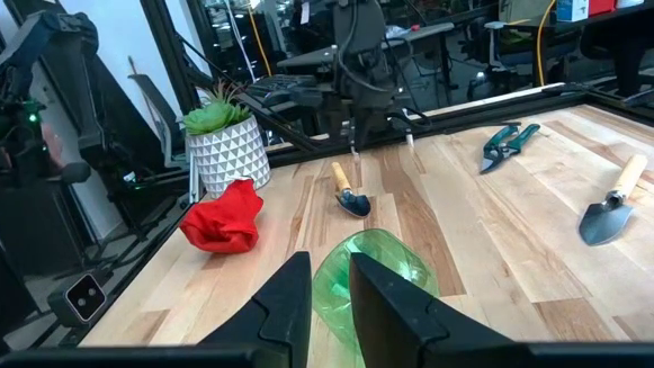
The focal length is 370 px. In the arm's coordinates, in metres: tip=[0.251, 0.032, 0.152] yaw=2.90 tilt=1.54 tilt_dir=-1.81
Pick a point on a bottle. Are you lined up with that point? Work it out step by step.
Bottle: pixel (336, 281)
Spot straight below the gripper: below the image
Error right in the image ≈ -0.011 m
Error up in the image ≈ 0.135 m
Image right, in the arm's axes = (cos(yaw), sin(yaw)) = (cos(2.90), sin(2.90)) = (-0.971, 0.239)
Image up, in the arm's axes = (-sin(yaw), cos(yaw)) = (-0.239, -0.971)
Move = error right × image right + error up × image up = -0.011 × (-0.971, 0.239) + 0.135 × (-0.239, -0.971) = (-0.022, -0.134) m
Target = tip + move = (0.251, 0.032) + (-0.022, -0.134) = (0.229, -0.102) m
Distance to move = √((-0.022)² + (-0.134)²) = 0.136 m
Lined up (within 0.02 m)? 0.136 ≥ 0.02, so no
